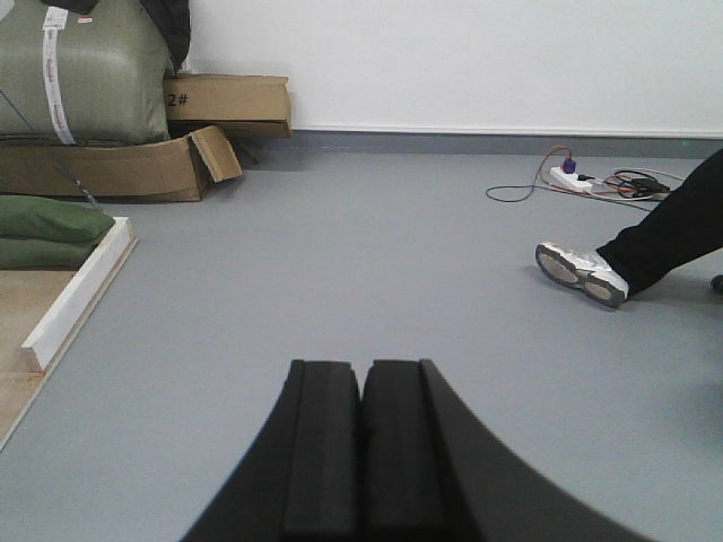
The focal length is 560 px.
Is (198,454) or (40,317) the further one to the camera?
(40,317)

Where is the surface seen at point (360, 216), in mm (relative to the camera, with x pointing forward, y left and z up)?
(2146, -3, 139)

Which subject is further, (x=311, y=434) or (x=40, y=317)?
(x=40, y=317)

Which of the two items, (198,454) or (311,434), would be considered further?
(198,454)

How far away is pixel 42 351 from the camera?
1.374m

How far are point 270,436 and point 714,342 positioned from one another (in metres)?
1.737

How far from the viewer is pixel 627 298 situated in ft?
5.556

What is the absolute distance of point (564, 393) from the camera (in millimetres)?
1356

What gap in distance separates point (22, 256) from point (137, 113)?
2.072ft

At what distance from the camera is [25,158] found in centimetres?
208.8

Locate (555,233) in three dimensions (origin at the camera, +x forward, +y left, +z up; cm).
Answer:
(204.6, -71.0, 7.0)

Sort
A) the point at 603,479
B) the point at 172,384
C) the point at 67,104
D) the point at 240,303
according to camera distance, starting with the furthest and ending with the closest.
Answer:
the point at 67,104, the point at 240,303, the point at 172,384, the point at 603,479

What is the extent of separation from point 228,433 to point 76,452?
1.029ft

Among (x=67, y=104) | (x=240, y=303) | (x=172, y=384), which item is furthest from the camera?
(x=67, y=104)

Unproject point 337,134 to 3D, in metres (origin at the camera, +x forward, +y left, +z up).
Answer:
(2.665, 0.109, 0.560)

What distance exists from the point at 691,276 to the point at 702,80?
1.172 metres

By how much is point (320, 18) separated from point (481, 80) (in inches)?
29.77

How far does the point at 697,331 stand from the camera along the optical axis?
1569mm

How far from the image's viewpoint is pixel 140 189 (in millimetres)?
2148

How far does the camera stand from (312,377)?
0.402ft

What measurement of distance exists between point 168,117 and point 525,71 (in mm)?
1538

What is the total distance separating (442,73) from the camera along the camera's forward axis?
2.496 meters

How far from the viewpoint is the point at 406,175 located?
2481 millimetres
